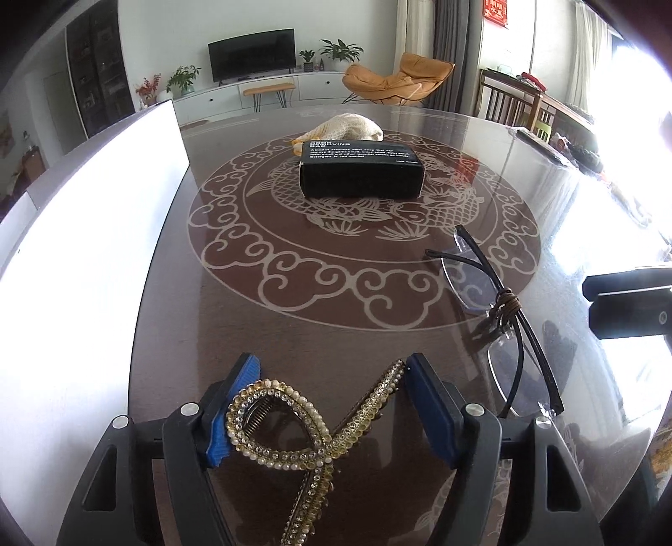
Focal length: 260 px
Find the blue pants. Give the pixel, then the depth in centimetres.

No blue pants in view

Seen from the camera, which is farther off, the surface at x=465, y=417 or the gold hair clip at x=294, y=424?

The gold hair clip at x=294, y=424

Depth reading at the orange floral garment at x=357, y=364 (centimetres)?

Not visible

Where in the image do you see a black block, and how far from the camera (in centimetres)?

x=361, y=178, 19.6 cm

